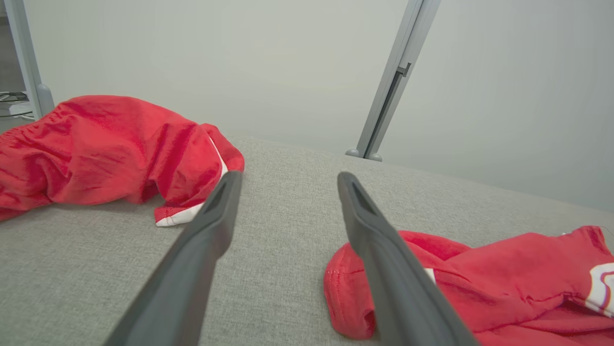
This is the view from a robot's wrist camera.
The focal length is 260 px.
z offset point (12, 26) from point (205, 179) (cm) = 39.8
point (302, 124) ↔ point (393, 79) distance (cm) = 26.9
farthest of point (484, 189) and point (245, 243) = point (484, 189)
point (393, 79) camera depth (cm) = 67.1
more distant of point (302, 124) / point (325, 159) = point (302, 124)
